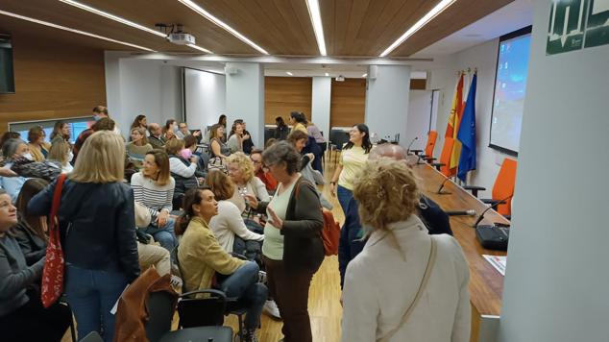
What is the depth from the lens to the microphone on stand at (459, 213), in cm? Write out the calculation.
Edge pixels: (445, 213), (476, 212)
Physical span across the view ≈ 26.5 cm
Span in the image = √((476 − 445)² + (213 − 212)²) = 31 px
Focal length ≈ 410 px
Depth = focal length × physical span / span in the image = 410 × 26.5 / 31 = 350.5 cm
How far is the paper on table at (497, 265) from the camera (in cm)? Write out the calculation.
Edge pixels: (483, 257), (506, 257)
Physical span across the view ≈ 14.7 cm
Span in the image = 506 − 483 = 23 px
Depth = focal length × physical span / span in the image = 410 × 14.7 / 23 = 262.0 cm
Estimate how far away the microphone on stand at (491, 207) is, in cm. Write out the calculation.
Edge pixels: (473, 225), (513, 194)
Physical span across the view ≈ 38.9 cm
Span in the image = √((513 − 473)² + (225 − 194)²) = 51 px
Depth = focal length × physical span / span in the image = 410 × 38.9 / 51 = 312.7 cm
